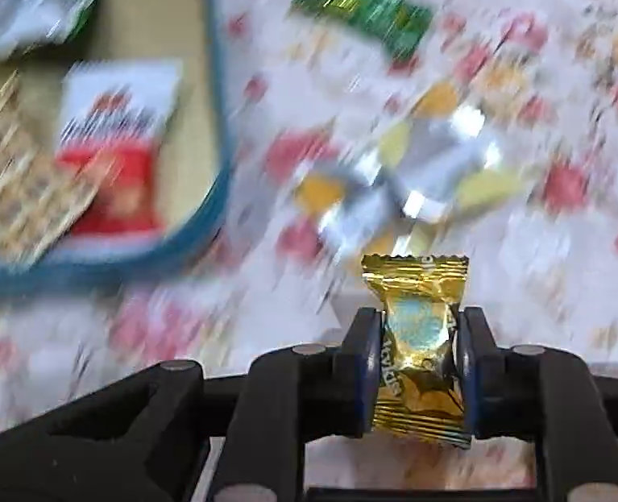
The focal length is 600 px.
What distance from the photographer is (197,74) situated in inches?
9.11

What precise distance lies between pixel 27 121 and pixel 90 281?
0.217 feet

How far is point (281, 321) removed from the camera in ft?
0.664

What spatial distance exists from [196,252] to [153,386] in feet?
0.364

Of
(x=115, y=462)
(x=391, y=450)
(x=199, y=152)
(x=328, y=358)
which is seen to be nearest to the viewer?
(x=115, y=462)

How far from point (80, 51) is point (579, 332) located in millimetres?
231

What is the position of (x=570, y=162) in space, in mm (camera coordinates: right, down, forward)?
(109, -36, 234)

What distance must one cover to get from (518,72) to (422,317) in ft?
0.505

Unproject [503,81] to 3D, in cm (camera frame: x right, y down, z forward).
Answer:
(8.4, -7.4, 24.7)

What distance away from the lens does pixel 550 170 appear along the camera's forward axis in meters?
0.232

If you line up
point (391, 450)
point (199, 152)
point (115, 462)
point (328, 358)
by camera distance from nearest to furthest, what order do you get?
point (115, 462), point (328, 358), point (391, 450), point (199, 152)

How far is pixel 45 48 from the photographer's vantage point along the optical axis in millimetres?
232

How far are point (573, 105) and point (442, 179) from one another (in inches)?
3.45

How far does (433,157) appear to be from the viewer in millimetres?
212

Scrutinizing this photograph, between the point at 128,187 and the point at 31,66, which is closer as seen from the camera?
the point at 128,187

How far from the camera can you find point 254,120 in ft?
0.752

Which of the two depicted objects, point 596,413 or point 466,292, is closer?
point 596,413

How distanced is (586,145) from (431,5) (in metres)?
0.097

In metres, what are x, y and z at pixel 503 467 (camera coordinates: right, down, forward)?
(0.066, 0.079, 0.197)

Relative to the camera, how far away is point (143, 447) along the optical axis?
0.075m

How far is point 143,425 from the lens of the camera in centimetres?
8.1

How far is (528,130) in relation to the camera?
9.36 inches

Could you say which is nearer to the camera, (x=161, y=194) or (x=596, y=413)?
(x=596, y=413)
